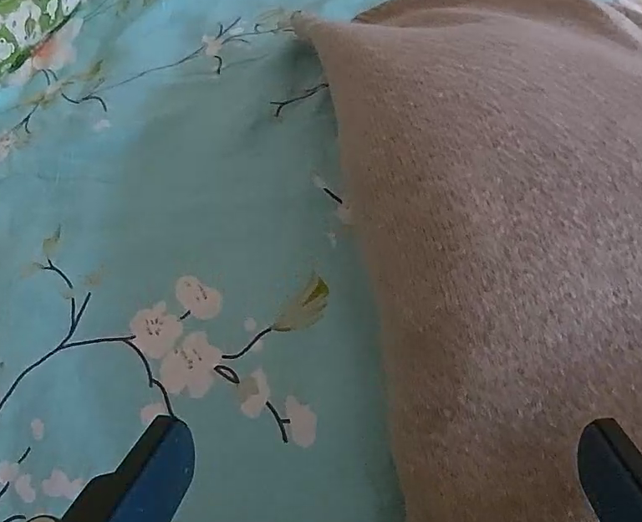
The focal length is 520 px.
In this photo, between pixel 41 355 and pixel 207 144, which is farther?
pixel 207 144

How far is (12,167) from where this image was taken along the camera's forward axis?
0.304m

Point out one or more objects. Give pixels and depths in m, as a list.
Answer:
- turquoise floral bedsheet (20, 303): 0.224 m
- beige knitted sweater (572, 253): 0.141 m

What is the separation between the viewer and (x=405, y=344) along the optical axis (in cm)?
14.7

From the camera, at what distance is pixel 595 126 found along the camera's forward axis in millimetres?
163

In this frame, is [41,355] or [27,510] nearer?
[27,510]

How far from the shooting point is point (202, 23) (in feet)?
1.244

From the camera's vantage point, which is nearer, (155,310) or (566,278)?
(566,278)

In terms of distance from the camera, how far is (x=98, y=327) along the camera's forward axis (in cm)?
21.0

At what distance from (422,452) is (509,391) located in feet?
0.094

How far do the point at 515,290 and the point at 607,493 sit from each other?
65mm

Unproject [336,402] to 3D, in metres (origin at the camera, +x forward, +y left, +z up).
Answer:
(0.173, -0.005, -0.048)

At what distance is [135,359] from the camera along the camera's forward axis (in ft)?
0.647

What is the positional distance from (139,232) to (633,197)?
21.3 cm

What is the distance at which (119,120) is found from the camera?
31.0cm

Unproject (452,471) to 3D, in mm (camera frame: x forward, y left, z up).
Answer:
(124, -33, -55)

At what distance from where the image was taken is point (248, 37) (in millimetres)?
353

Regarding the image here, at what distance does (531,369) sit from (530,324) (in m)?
0.013
